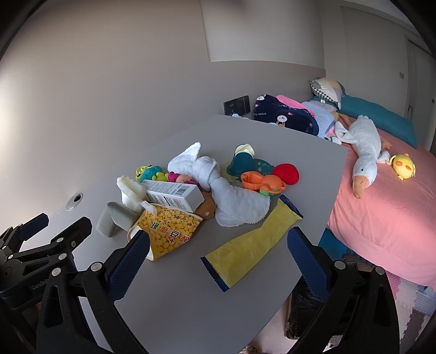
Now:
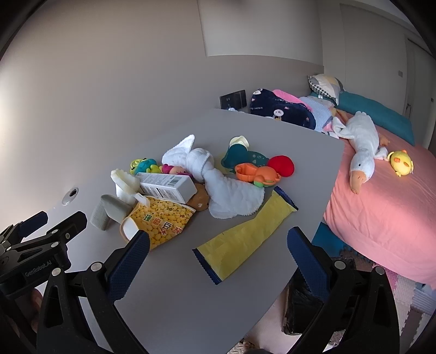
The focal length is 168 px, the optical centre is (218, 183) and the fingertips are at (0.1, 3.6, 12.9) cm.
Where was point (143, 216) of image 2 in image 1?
[150, 223]
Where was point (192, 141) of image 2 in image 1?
[198, 149]
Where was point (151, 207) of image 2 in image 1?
[157, 215]
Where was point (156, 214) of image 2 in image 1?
[163, 222]
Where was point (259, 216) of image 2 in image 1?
[266, 225]
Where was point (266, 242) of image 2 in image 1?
[272, 250]
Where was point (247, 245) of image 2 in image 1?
[254, 253]
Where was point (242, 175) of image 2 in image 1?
[248, 183]
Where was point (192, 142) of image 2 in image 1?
[198, 150]
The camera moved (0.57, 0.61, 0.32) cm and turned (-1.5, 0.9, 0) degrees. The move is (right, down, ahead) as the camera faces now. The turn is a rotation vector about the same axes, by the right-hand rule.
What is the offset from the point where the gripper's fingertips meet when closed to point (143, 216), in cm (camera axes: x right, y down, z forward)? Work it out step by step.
In image 1: (150, 223)
Lens distortion: small
Without the rotation = (150, 223) rotated by (1.5, -0.9, 0) degrees = (147, 219)
Shift in x = 147 − 143 = 4 px, too small to triangulate
Estimated depth ≈ 22.1 cm
Right of the camera ≈ -10.8 cm
Down from the camera ≈ 4.7 cm
From the fingertips = (right, down, depth) − fingertips = (-10.8, 4.7, 22.1) − (0.1, 3.6, 12.9) = (-10.9, 1.1, 9.2) cm
Between the fingers? no
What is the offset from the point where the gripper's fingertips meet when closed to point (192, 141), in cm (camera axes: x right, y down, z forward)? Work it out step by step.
In image 1: (198, 149)
Lens distortion: small
Without the rotation = (198, 149) rotated by (1.5, -0.9, 0) degrees = (195, 144)
Shift in x = 195 − 192 = 3 px, too small to triangulate
Estimated depth ≈ 30.2 cm
Right of the camera ≈ -4.8 cm
Down from the camera ≈ -7.8 cm
From the fingertips = (right, down, depth) − fingertips = (-4.8, -7.8, 30.2) − (0.1, 3.6, 12.9) = (-4.9, -11.4, 17.3) cm
Between the fingers? no
